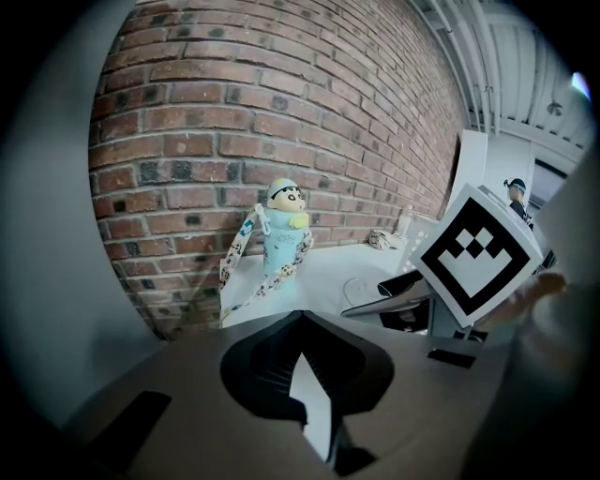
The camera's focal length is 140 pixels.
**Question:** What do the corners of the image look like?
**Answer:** Dark and shadowed

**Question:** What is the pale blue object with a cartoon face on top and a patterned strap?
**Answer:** A cartoon character bottle

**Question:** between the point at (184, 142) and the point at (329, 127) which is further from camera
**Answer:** The point at (329, 127), I'd say.

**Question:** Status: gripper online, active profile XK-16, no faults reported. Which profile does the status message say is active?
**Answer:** XK-16

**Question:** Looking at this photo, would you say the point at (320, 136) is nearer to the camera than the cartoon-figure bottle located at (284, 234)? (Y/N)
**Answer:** N.

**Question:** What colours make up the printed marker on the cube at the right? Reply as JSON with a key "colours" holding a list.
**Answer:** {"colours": ["black", "white"]}

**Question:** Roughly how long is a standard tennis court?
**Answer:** A standard tennis court is about 23.8 metres long.

